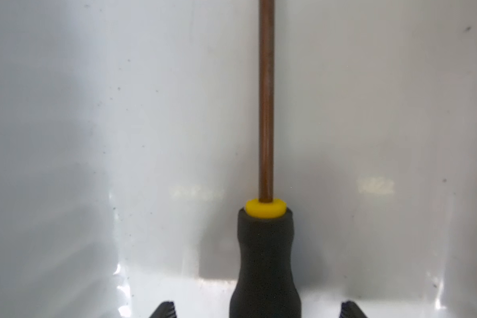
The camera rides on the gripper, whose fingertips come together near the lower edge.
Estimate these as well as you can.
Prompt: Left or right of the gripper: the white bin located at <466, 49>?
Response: Right, as far as I can tell.

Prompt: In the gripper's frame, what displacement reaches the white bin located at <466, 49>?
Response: Move 0.063 meters to the right, 0.080 meters up and 0.026 meters forward.

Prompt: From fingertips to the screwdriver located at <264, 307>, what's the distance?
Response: 0.006 meters in a straight line.

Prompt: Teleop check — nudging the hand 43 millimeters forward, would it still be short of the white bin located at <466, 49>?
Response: No

